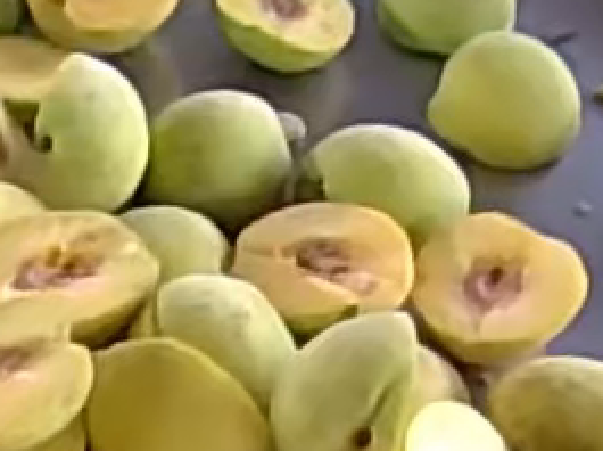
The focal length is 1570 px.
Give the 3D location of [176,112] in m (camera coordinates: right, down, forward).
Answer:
(-0.046, -0.041, 0.574)

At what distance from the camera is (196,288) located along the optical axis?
484 mm

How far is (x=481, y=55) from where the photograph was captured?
2.007ft

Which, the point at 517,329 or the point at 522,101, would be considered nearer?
the point at 517,329

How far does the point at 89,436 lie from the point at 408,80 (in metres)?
0.244

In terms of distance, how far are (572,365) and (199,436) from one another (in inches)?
5.06

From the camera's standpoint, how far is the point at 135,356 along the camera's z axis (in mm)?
454

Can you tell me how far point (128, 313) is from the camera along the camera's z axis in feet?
1.576

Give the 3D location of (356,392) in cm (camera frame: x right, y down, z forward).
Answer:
(1.5, 4.7, 44.0)

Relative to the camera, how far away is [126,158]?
21.77 inches

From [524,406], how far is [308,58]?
0.598ft

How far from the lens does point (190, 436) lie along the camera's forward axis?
1.481ft

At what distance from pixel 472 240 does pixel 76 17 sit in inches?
7.11

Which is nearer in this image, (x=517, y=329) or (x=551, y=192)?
(x=517, y=329)

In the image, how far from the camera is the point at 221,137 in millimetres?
572

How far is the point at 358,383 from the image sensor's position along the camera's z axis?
1.446 feet

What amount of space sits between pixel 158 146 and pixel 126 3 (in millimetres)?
74

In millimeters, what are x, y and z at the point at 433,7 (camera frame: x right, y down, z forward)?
(55, -91, 654)

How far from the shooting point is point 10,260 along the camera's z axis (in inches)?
19.37

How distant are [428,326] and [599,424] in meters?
0.067
